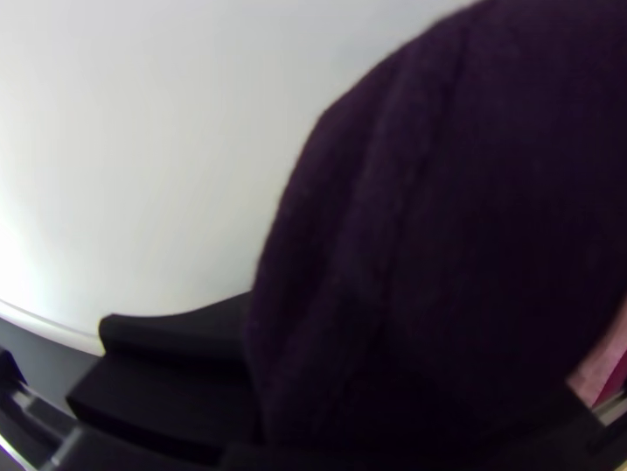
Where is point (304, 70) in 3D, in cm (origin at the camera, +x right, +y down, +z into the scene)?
(-1.0, -16.8, 27.5)

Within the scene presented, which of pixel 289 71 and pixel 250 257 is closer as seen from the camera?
pixel 289 71

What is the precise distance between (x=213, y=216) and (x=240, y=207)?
0.052 meters

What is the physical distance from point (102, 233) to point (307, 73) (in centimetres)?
46.8

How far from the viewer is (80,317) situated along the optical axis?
0.876m

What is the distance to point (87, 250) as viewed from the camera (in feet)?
1.680

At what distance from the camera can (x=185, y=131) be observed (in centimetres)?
32.1

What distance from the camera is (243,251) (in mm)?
549

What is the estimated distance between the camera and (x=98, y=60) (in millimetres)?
218

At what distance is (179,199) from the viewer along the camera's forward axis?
0.418 m

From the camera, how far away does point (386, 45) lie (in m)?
0.255

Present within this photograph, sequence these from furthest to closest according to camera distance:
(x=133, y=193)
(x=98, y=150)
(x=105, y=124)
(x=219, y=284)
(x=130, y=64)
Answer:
1. (x=219, y=284)
2. (x=133, y=193)
3. (x=98, y=150)
4. (x=105, y=124)
5. (x=130, y=64)

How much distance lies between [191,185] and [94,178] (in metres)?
0.163

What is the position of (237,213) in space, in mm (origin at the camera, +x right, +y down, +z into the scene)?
(-118, -33, 457)

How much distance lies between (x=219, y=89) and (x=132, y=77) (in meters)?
0.104

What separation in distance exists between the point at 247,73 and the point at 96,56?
0.177m

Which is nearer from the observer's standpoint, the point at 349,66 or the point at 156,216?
the point at 349,66

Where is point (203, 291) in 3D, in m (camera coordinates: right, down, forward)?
(-0.265, 0.138, 0.685)

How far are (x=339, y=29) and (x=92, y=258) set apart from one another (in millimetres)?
654

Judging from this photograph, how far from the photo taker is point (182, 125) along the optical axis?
0.313m

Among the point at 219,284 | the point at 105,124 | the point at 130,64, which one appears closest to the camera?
the point at 130,64

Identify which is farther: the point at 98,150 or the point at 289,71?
the point at 98,150

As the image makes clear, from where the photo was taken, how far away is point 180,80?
263 mm
